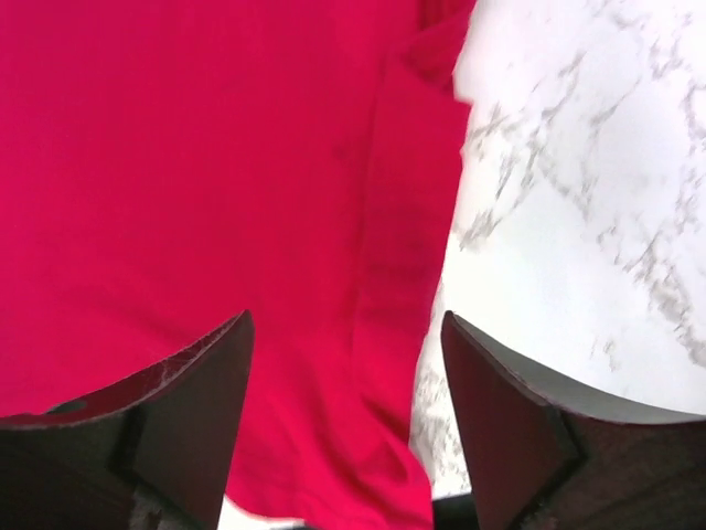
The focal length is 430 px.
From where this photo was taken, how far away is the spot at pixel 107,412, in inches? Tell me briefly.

Seen from the camera, the spot at pixel 107,412 lies at a depth of 2.8 in.

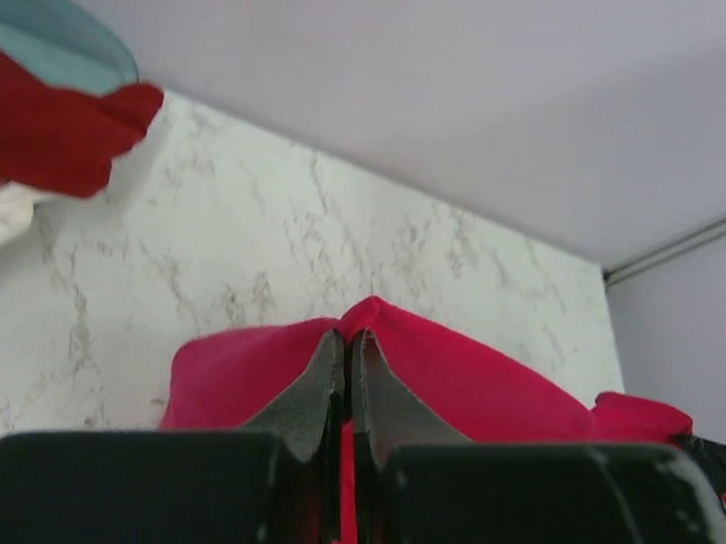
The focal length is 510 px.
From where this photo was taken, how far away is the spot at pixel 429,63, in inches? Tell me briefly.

Seen from the camera, the spot at pixel 429,63 lies at a depth of 24.0 in.

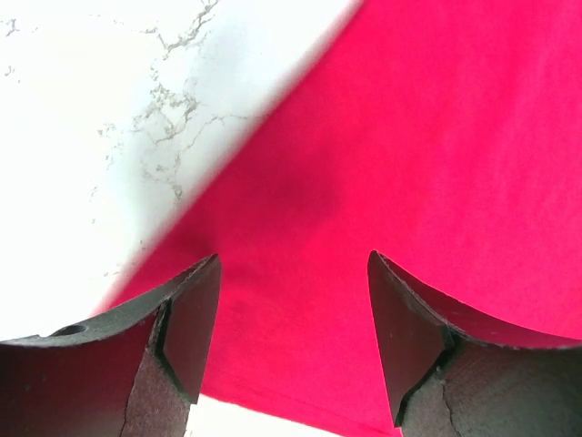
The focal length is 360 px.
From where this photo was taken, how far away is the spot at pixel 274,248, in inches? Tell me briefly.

Seen from the camera, the spot at pixel 274,248 lies at a depth of 6.6 in.

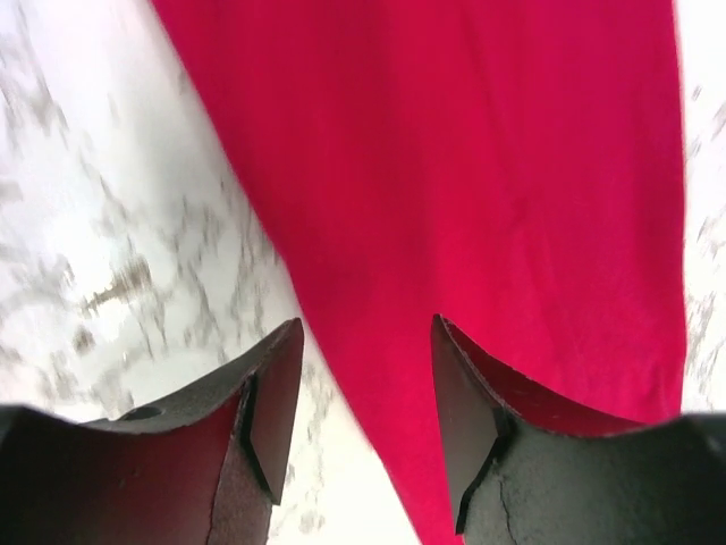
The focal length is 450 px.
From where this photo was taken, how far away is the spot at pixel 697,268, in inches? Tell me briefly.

Seen from the camera, the spot at pixel 697,268 lies at a depth of 10.4 in.

